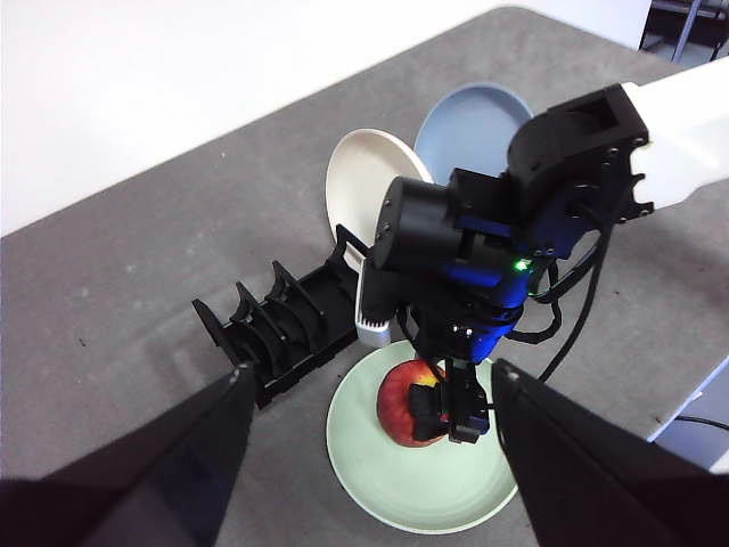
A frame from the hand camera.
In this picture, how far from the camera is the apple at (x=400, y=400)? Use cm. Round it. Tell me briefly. Along the camera's viewing axis, the apple at (x=400, y=400) is 50 centimetres out.
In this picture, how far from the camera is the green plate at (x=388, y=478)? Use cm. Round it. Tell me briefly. Along the camera's viewing axis, the green plate at (x=388, y=478) is 50 centimetres out.
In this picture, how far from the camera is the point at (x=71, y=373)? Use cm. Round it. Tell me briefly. Along the camera's viewing axis, the point at (x=71, y=373) is 62 centimetres out.
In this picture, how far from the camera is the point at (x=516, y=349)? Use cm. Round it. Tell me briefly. Along the camera's viewing axis, the point at (x=516, y=349) is 59 centimetres out.
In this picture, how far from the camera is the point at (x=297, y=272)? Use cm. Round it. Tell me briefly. Along the camera's viewing axis, the point at (x=297, y=272) is 69 centimetres out.
